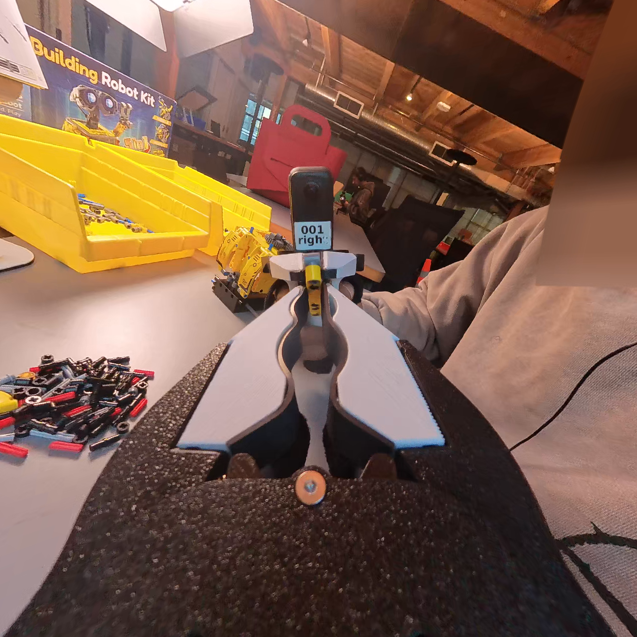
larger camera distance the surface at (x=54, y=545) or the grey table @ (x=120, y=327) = The grey table @ (x=120, y=327).
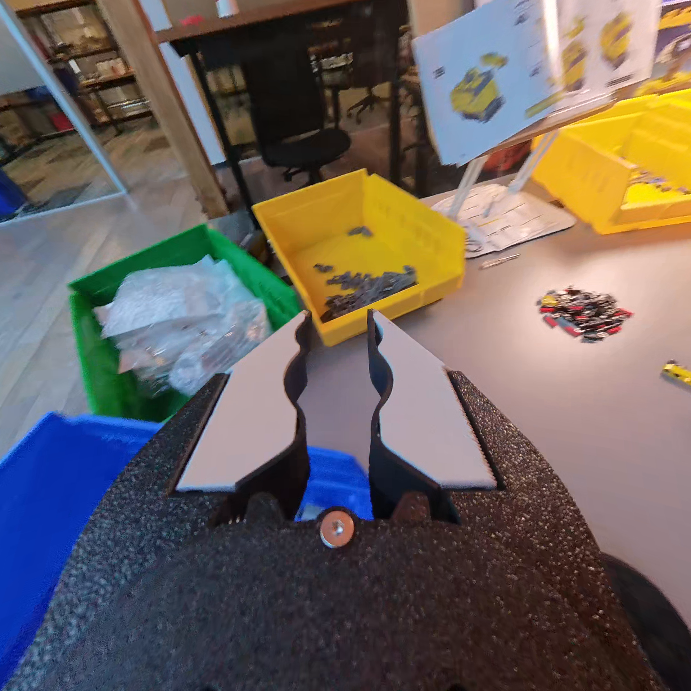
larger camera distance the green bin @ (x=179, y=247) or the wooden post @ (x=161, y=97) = The wooden post.
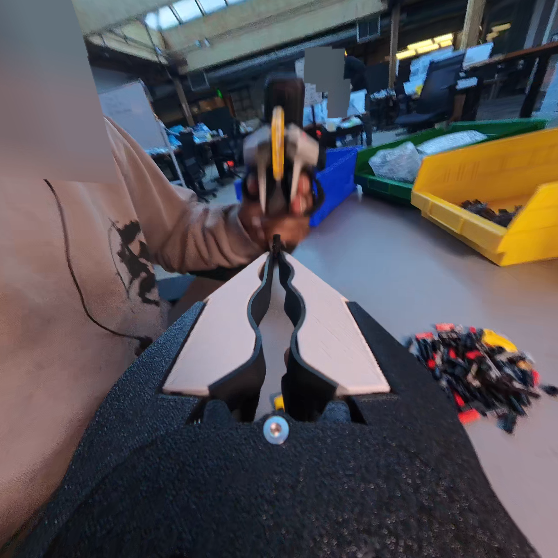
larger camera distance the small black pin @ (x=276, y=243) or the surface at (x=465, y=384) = The surface at (x=465, y=384).
